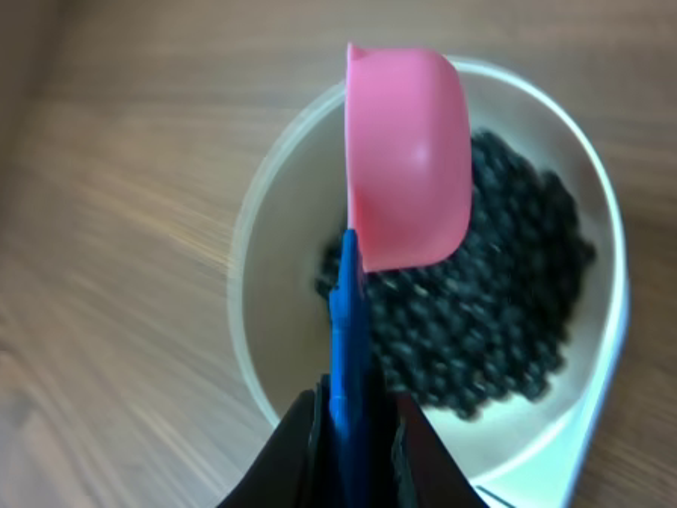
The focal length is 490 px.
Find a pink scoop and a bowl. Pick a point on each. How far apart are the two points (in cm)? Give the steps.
Pink scoop: pixel (408, 121), depth: about 14.3 cm
Bowl: pixel (293, 207), depth: about 25.2 cm
Difference in the image plane: about 5.1 cm
Depth difference = 25.2 - 14.3 = 10.9 cm
Straight-line distance = sqrt(difference in the image plane^2 + depth difference^2) = sqrt(5.1^2 + 10.9^2) = 12.0 cm
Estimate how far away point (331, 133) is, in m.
0.238
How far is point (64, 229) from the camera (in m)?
0.579
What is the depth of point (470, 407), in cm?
22.1
